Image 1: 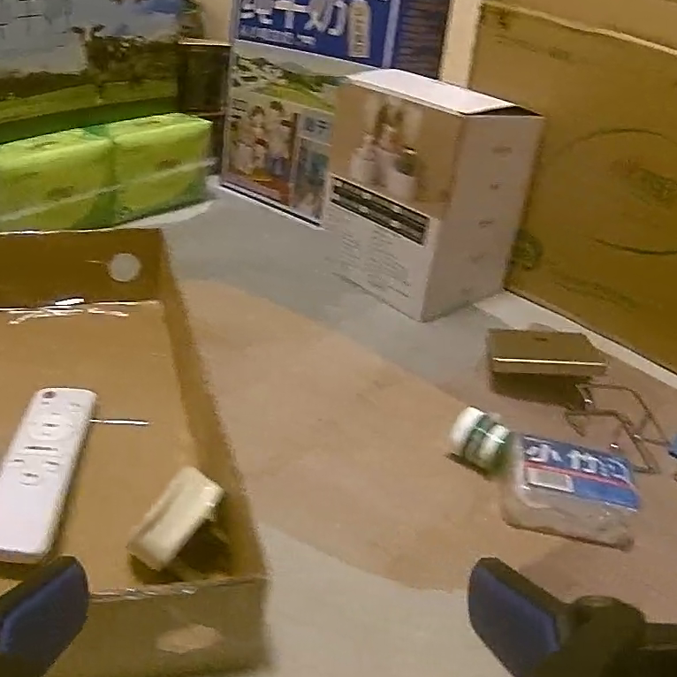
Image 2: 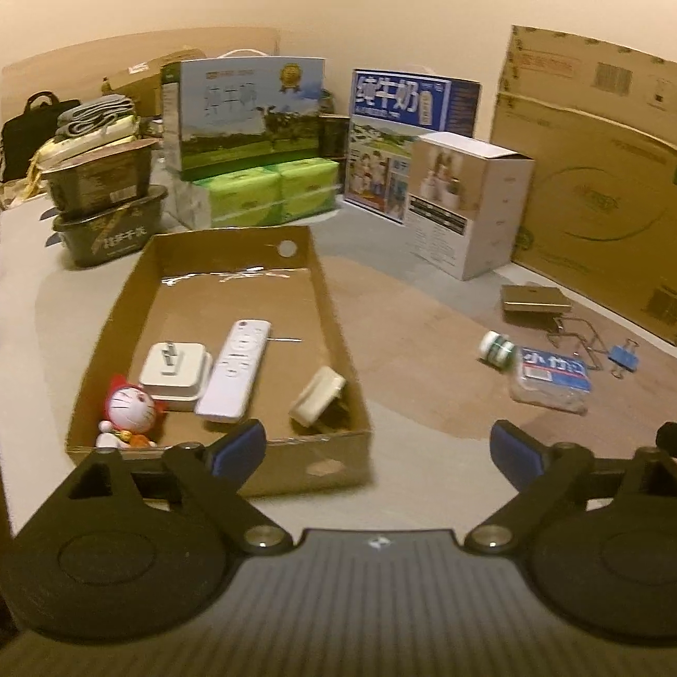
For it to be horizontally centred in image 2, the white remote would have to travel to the right.
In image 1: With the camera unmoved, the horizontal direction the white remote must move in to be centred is right.
